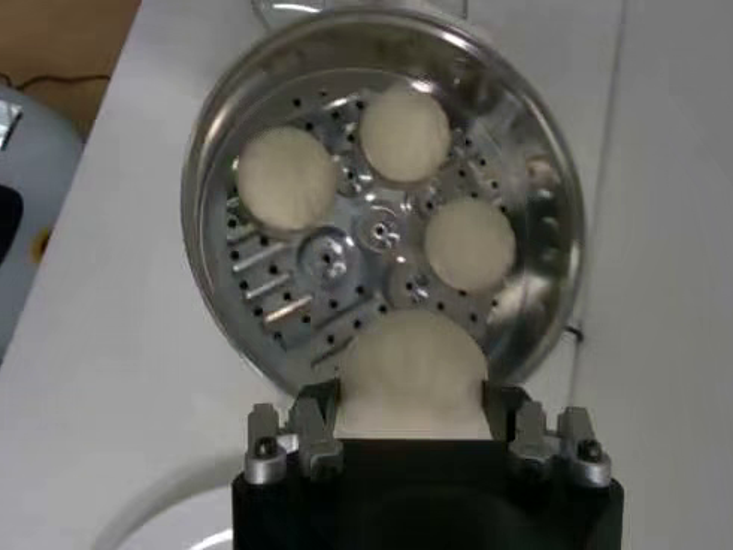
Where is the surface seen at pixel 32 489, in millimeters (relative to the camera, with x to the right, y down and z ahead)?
(-301, 193, 449)

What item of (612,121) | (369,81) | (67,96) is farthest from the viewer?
(67,96)

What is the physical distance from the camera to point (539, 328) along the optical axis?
361 mm

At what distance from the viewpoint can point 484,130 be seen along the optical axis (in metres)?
0.427

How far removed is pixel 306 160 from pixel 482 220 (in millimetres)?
142

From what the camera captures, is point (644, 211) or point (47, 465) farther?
point (644, 211)

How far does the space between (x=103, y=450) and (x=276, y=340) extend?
23.1cm

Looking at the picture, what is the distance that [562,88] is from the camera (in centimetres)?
65.4

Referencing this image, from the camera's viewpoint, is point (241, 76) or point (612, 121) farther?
point (612, 121)

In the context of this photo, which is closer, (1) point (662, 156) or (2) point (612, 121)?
(1) point (662, 156)

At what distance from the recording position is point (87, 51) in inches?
48.09

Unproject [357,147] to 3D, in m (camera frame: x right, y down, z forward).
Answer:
(-0.007, -0.107, 0.410)

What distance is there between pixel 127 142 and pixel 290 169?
25.8cm

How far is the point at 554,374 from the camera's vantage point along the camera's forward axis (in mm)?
585

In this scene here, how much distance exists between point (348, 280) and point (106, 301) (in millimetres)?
257

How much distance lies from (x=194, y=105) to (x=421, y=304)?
1.100ft

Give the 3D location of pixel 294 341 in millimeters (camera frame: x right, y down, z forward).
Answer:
(-55, 51, 378)

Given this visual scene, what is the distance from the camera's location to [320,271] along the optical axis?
1.280 ft

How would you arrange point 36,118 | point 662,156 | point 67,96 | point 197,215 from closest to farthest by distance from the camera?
point 197,215 → point 662,156 → point 36,118 → point 67,96

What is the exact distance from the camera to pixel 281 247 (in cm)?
38.5

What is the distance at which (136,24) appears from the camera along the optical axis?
1.753 ft

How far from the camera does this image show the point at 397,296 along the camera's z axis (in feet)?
1.322

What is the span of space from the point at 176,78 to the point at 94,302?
0.822 ft
